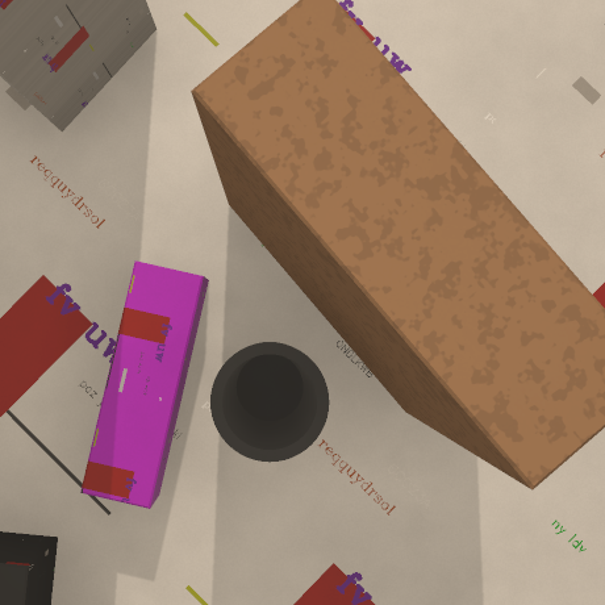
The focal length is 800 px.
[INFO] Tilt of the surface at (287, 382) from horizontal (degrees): 0 deg
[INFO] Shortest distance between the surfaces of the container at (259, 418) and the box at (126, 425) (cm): 1.6 centimeters
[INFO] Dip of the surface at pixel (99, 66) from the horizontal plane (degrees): 90 deg
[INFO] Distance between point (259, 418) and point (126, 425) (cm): 5.8 centimeters
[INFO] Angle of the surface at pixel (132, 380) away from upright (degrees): 90 deg
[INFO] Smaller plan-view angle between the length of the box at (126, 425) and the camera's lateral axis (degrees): 77 deg
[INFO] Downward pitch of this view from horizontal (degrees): 87 deg
